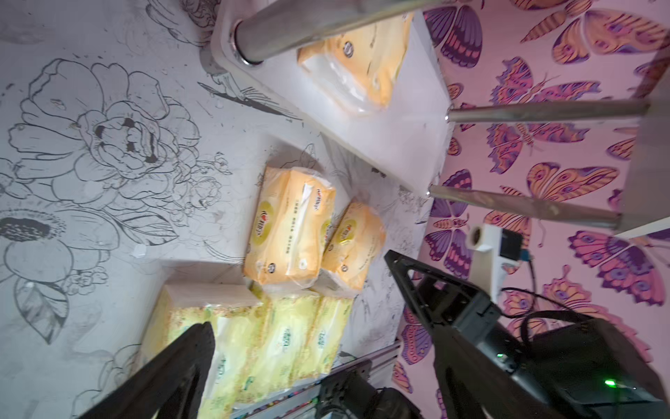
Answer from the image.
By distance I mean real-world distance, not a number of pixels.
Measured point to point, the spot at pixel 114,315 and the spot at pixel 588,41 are 83.0 centimetres apart.
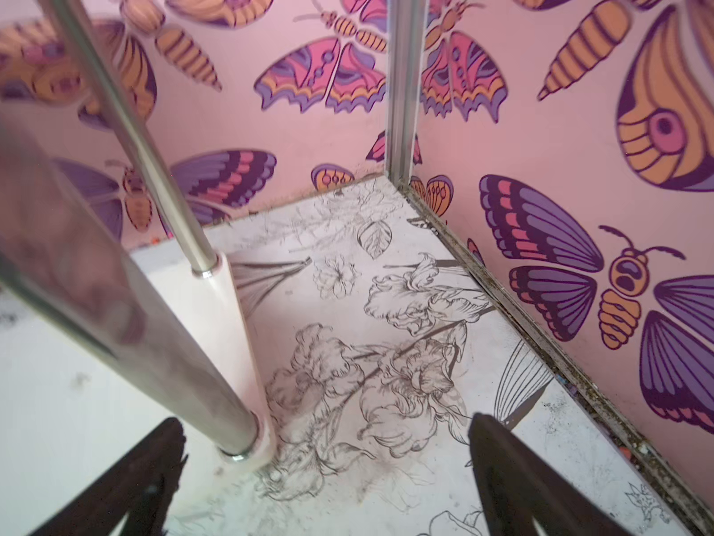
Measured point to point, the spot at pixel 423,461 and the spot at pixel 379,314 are 12.9 centimetres apart.
